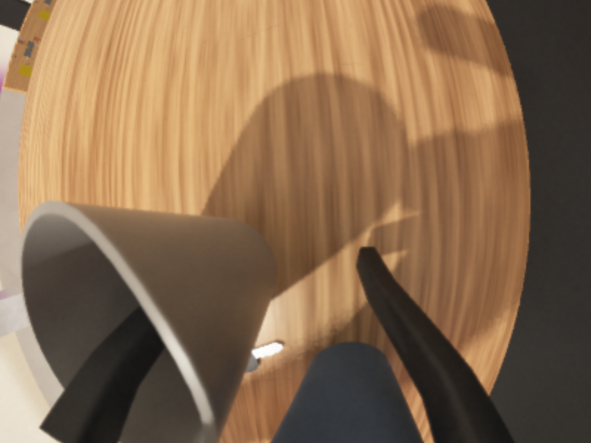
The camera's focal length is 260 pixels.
What's the camera's distance to the cup seen at <176, 294>, in cm? Round it.

4 cm

How far away from the viewer does the spot at <287, 439> sit, in cm? Round it.

7 cm

I want to know how far the spot at <436, 183> is from the camera. (Unit: cm) Round it.

12 cm

